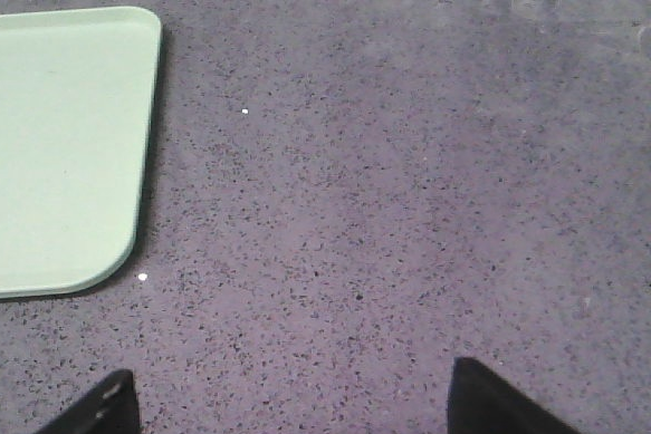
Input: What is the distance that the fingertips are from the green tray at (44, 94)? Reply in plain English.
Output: Straight-line range from the fingertips to the green tray at (44, 94): 36.3 cm.
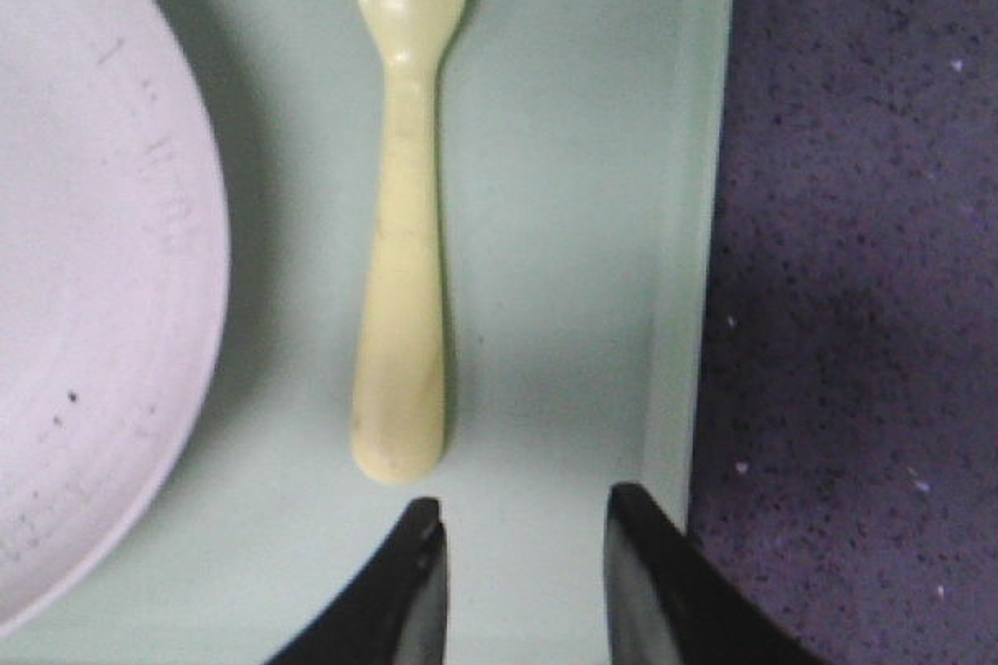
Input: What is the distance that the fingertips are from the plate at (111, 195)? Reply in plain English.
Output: Straight-line range from the fingertips to the plate at (111, 195): 14.1 cm.
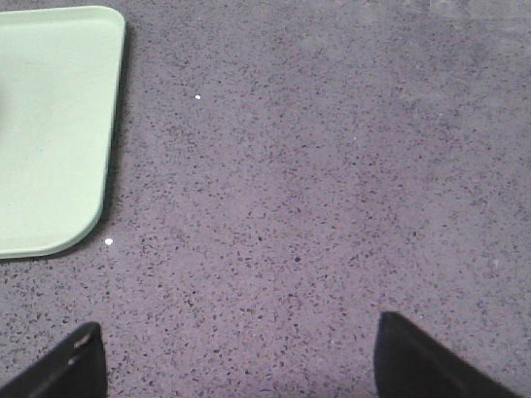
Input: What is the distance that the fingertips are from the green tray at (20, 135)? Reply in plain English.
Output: Straight-line range from the fingertips to the green tray at (20, 135): 30.9 cm.
